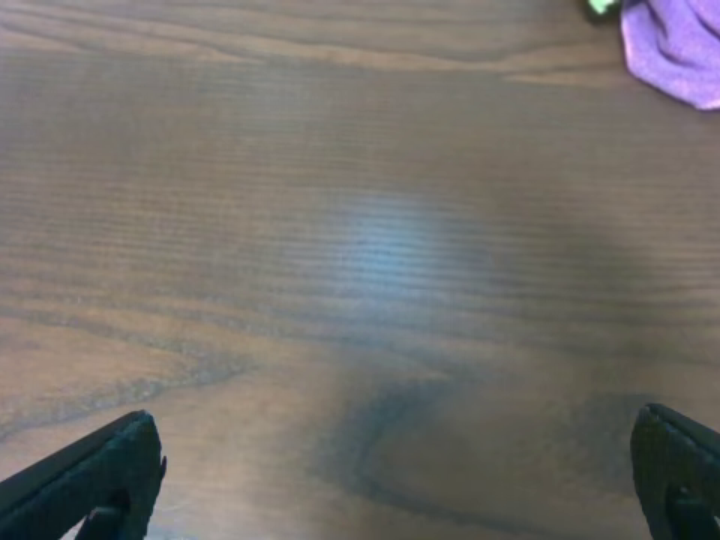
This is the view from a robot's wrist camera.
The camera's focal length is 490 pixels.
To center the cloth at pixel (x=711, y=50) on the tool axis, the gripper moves 7.0 inches to the right and 2.8 inches up.
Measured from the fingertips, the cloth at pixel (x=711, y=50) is 11.4 inches away.
